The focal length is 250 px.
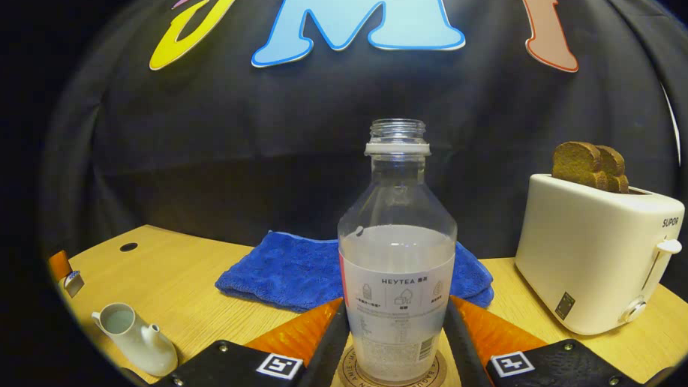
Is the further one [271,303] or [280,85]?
[280,85]

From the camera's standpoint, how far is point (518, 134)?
0.29 m

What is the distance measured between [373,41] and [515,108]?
259 mm

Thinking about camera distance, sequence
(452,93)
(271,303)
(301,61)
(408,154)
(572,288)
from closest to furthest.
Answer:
1. (408,154)
2. (572,288)
3. (271,303)
4. (452,93)
5. (301,61)

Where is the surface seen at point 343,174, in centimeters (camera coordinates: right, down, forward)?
(-0.2, -3.3, 36.1)

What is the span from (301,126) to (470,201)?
29.3cm

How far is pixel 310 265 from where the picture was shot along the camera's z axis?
313 millimetres

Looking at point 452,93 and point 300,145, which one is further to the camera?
point 300,145

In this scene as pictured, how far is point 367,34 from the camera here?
1.001 feet

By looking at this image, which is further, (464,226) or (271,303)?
(464,226)

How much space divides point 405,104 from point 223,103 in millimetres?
322

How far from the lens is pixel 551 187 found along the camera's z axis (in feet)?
0.64

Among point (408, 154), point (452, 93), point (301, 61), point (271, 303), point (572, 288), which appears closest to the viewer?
point (408, 154)

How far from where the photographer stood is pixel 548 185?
202 millimetres

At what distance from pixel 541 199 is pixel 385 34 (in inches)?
14.24

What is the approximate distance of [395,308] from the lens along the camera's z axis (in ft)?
0.31

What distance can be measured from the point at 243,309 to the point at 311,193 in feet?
0.73

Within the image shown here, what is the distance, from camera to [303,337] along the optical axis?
3.72 inches

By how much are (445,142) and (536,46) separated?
0.30 meters

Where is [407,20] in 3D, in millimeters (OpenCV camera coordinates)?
(82, -328, 286)

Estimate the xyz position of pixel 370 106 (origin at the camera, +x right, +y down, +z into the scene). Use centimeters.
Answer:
(3.4, -14.6, 32.9)

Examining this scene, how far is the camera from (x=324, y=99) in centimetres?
34.0

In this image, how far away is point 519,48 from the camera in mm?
254
